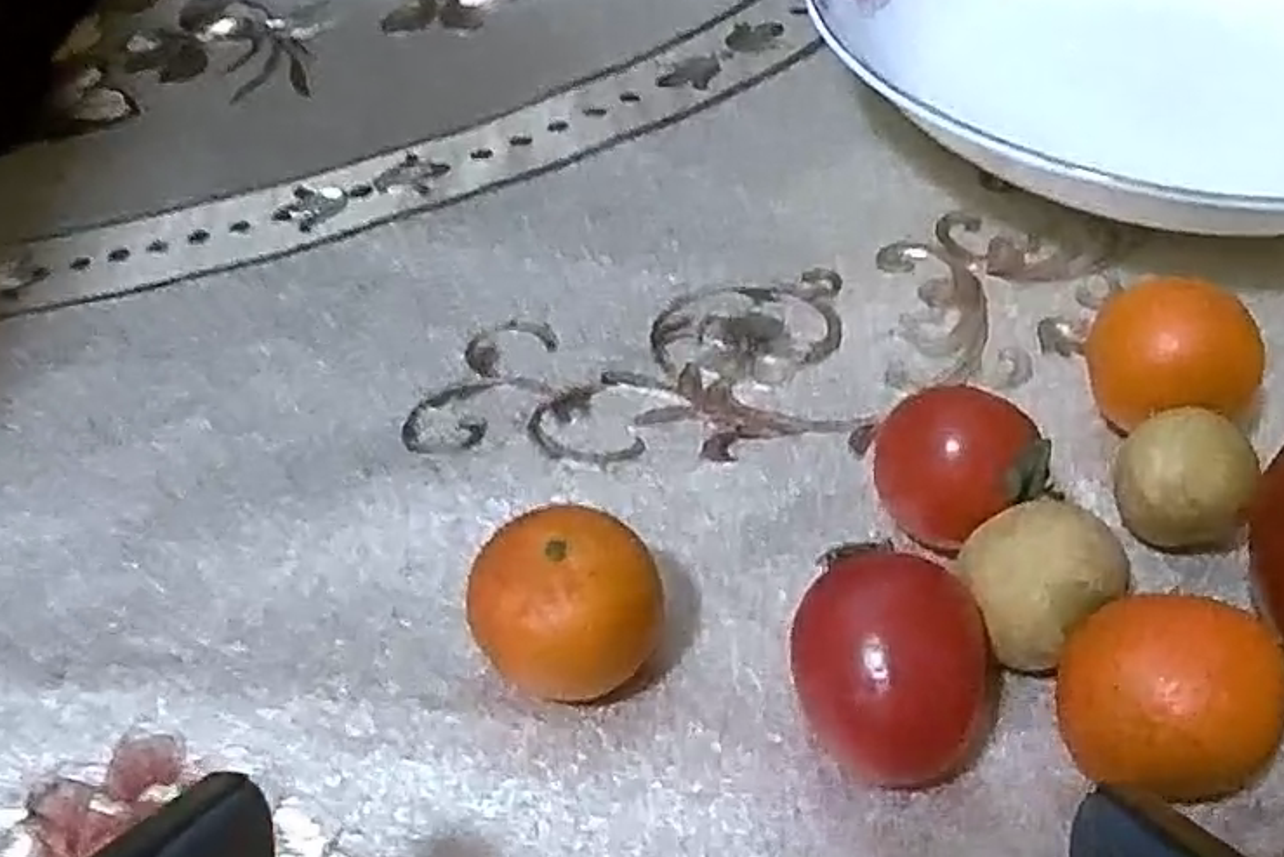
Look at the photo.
[request] How wide does the orange at (560, 584) measure in cm? A rough figure will do.
[reply] 3cm
[request] How wide does the small red tomato at (888, 647) measure in cm? A rough figure will do.
[reply] 3cm
[request] Please tell me the depth of the white flowered plate at (1178, 42) as seen from the camera. (in cm) A rough figure will do.
[reply] 31cm
